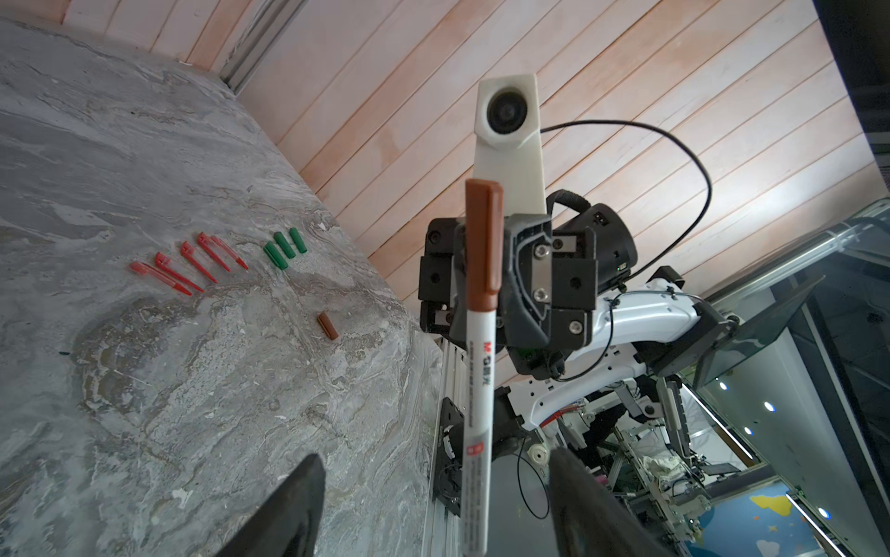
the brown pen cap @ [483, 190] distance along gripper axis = 44 mm
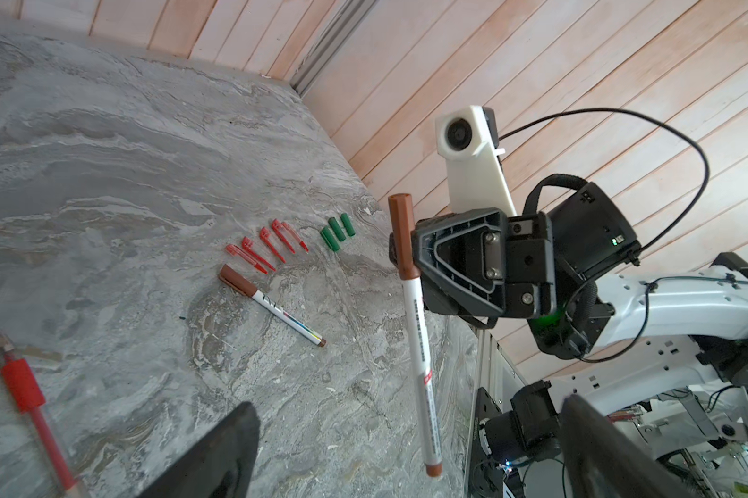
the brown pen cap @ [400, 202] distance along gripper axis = 91 mm
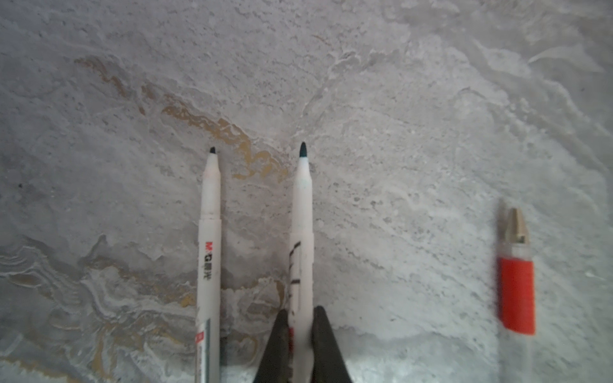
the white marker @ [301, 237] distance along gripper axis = 9 mm
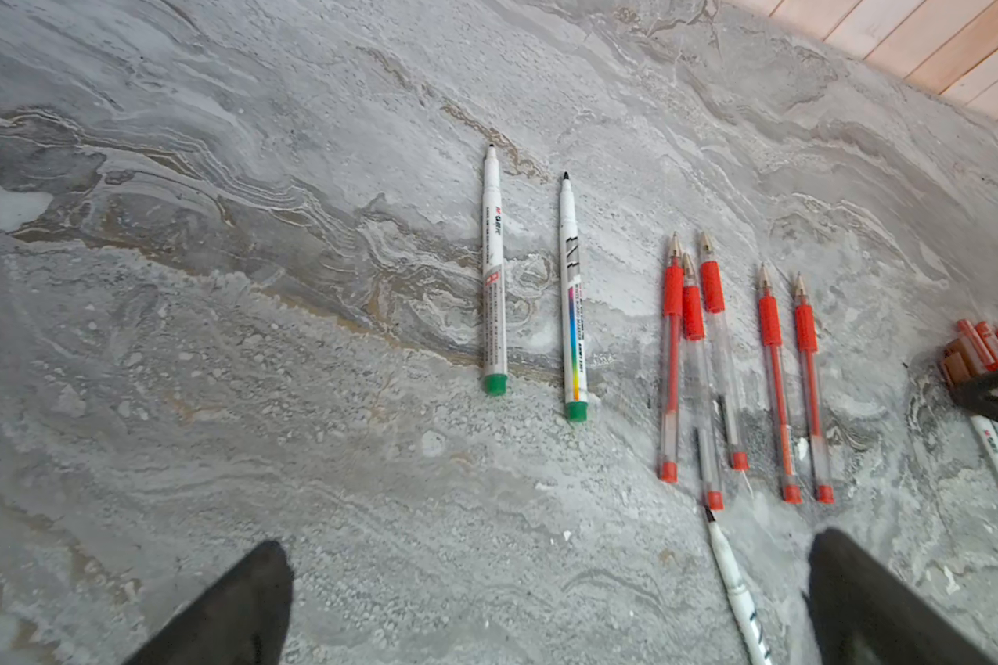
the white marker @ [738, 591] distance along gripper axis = 95 mm
